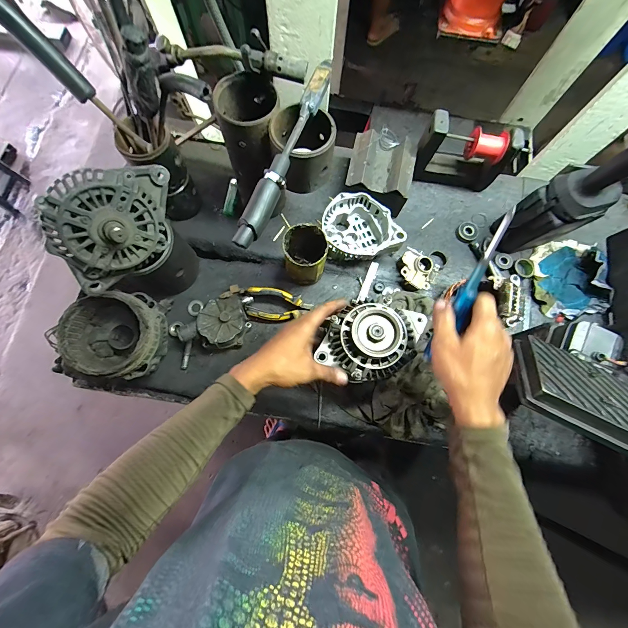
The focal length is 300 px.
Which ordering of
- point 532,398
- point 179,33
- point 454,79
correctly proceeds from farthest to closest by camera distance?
point 454,79 → point 179,33 → point 532,398

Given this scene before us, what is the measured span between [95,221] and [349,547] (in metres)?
0.455

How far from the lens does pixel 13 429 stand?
51.24 inches

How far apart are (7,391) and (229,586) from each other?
1.693m

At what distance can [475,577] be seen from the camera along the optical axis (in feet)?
0.888

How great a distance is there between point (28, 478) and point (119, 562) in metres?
1.460

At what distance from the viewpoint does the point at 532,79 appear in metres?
0.861

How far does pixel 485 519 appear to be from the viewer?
27.9 centimetres

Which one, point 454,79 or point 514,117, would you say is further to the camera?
point 454,79

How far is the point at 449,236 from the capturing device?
627mm

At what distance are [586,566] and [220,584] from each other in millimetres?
1935

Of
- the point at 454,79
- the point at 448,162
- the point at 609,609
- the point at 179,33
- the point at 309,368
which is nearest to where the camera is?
the point at 309,368

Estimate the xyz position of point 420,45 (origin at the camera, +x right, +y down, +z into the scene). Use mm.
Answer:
(676, -1697, 1904)

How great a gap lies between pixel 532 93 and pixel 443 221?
2.117 ft

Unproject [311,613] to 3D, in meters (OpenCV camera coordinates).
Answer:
(-0.002, 0.204, 0.205)

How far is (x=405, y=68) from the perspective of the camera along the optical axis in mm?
2002

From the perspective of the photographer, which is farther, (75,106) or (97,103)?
(75,106)

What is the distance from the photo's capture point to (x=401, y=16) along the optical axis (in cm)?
185.0

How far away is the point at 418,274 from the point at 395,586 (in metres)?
0.457

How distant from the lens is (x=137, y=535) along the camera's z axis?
0.313 m

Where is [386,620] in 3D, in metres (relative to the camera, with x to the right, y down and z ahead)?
(0.052, 0.218, 0.214)

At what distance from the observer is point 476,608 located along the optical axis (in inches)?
10.37

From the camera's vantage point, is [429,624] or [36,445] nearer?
[429,624]
